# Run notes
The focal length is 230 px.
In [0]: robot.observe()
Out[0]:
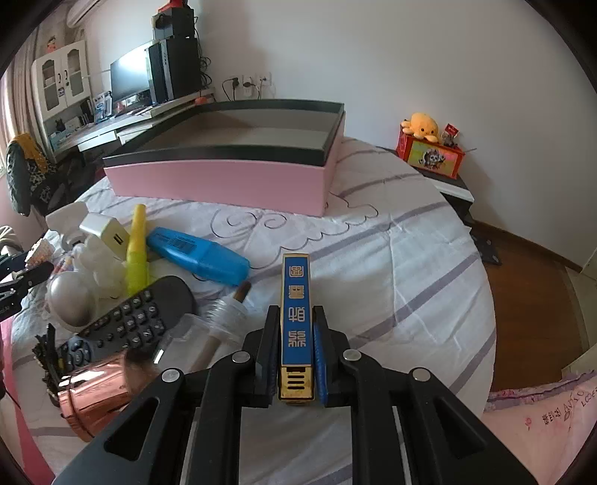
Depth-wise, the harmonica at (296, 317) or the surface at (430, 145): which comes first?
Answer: harmonica at (296, 317)
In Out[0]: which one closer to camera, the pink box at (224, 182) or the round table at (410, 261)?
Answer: round table
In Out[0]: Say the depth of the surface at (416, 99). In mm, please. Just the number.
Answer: 845
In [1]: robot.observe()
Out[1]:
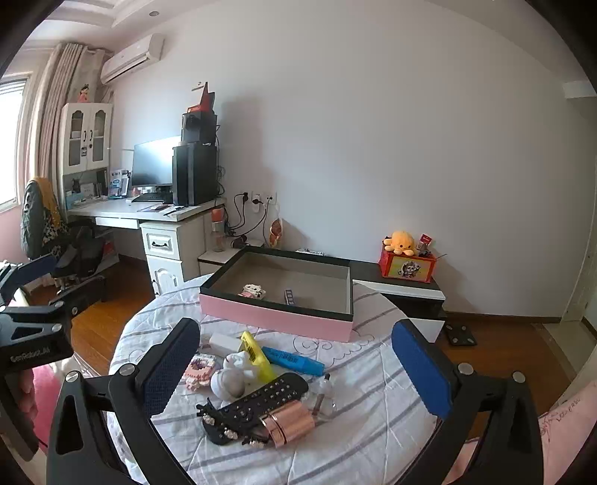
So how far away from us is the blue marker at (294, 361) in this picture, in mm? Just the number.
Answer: 306
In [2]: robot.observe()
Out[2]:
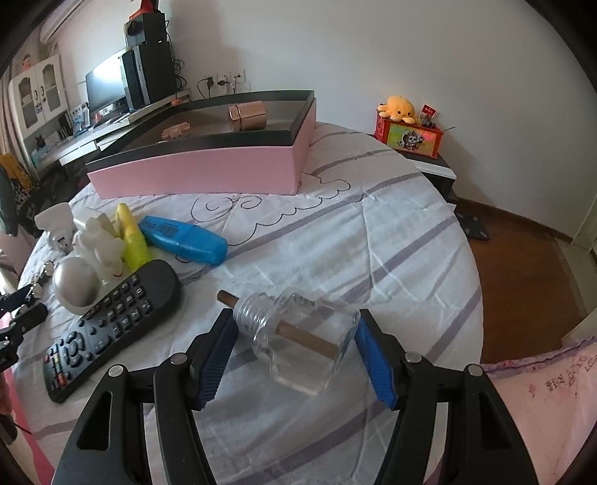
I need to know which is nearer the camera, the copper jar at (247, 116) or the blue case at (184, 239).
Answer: blue case
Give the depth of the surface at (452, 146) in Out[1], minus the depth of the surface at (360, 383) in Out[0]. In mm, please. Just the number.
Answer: 1024
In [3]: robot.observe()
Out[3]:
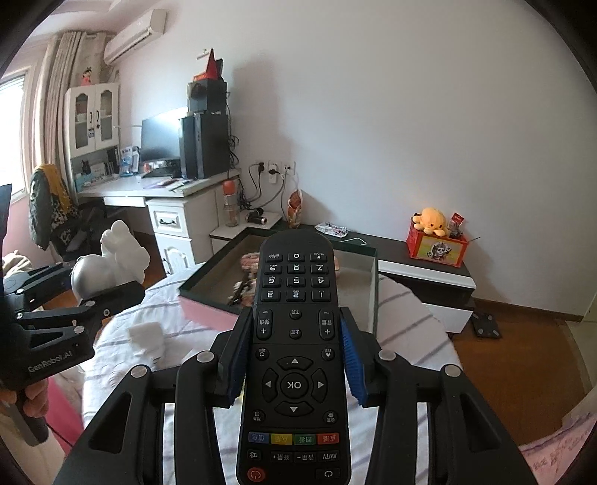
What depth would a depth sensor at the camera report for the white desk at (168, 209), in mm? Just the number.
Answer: 1001
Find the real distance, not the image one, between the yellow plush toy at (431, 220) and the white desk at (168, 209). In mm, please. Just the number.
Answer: 1305
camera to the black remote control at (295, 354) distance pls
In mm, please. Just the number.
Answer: 93
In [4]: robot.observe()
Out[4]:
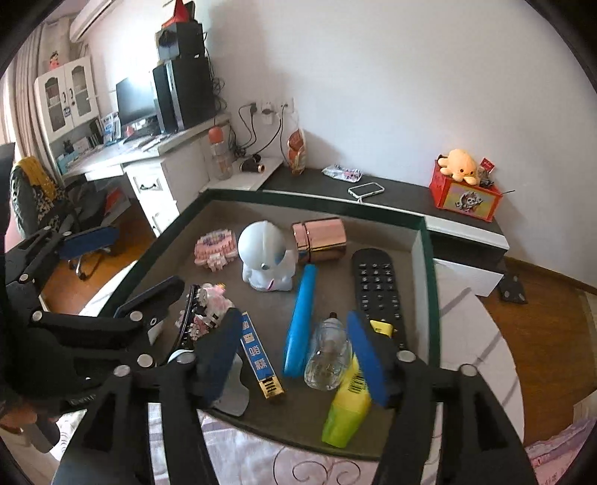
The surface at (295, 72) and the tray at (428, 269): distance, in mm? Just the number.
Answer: 1067
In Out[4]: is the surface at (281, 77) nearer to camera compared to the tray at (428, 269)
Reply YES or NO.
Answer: NO
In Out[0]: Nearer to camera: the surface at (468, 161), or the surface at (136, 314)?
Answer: surface at (136, 314)
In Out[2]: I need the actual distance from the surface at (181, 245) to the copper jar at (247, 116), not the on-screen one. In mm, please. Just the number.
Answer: 232
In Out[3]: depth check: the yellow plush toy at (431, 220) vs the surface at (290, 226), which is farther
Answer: surface at (290, 226)
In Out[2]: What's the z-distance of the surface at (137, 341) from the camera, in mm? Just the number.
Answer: 107
